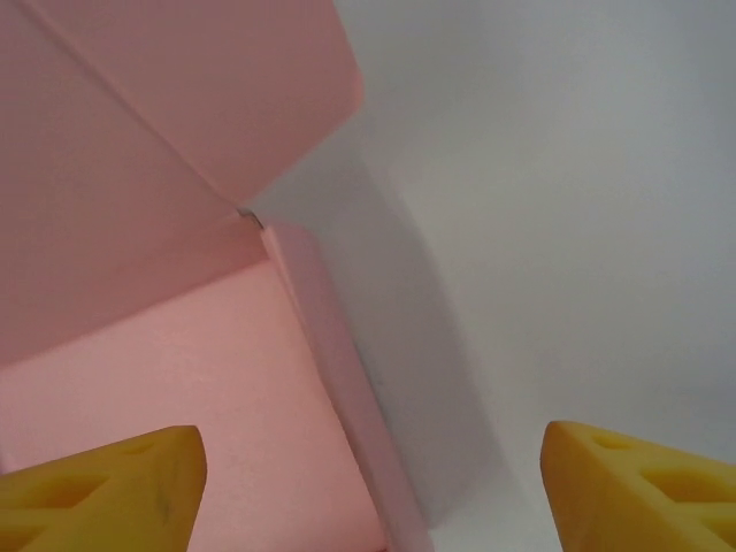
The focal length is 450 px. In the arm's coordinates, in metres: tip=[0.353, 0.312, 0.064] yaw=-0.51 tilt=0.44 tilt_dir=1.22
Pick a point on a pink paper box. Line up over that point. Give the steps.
Pink paper box: at (156, 311)
Spot straight below the gripper: (384, 393)
Gap right in the image ≈ -0.071 m
Gap up in the image ≈ 0.024 m
Image right, in the arm's axes = (cos(yaw), sin(yaw)) = (cos(-0.51), sin(-0.51)) = (0.873, -0.488)
Image up, in the arm's axes = (-sin(yaw), cos(yaw)) = (0.488, 0.873)
Move = gap right × image right + gap up × image up = -0.071 × (0.873, -0.488) + 0.024 × (0.488, 0.873) = (-0.050, 0.056) m
New position = tip + move = (0.353, 0.312) + (-0.050, 0.056) = (0.303, 0.368) m
Length of the move = √((-0.050)² + 0.056²) = 0.075 m
Lined up already (within 0.02 m)? 0.075 ≥ 0.02, so no
